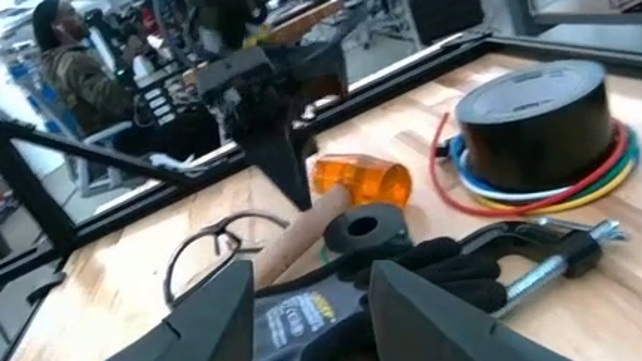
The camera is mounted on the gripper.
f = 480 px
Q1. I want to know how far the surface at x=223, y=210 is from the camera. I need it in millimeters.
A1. 642 millimeters

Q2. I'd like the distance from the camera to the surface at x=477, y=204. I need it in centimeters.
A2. 42.1 centimeters

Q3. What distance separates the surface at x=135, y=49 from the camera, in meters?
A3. 2.484 meters

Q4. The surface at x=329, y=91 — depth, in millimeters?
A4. 438 millimeters

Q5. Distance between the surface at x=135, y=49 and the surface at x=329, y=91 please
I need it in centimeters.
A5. 235.5 centimeters

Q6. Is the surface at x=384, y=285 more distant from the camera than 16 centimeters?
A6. no

